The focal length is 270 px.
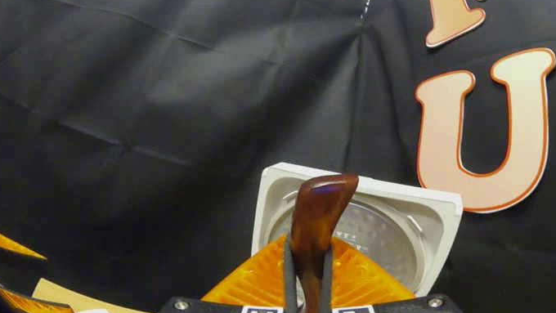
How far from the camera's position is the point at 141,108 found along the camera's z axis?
64.5 cm

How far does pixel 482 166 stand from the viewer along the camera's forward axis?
34.0cm

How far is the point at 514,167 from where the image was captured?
0.282 meters

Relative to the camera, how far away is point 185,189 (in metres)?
0.723

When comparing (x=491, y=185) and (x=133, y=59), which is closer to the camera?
(x=491, y=185)

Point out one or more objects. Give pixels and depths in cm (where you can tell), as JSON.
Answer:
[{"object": "lid", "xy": [387, 228]}, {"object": "spoon handle", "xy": [319, 207], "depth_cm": 10.5}]

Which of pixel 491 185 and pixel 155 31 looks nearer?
pixel 491 185

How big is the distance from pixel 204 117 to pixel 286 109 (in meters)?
0.256

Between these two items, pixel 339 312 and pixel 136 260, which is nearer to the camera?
pixel 339 312

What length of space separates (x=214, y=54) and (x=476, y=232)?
2.689 ft

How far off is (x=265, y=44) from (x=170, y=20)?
32.7 centimetres

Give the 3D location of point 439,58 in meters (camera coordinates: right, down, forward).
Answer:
(0.355, -0.237, 0.463)

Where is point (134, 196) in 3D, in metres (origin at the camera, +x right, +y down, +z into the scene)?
(-0.400, 0.139, 0.655)

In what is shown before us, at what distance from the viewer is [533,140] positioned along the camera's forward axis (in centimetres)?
25.4

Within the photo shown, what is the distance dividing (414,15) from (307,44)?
1.293 ft

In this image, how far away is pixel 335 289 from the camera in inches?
3.47

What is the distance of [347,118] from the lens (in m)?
0.833

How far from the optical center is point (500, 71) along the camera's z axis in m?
0.309
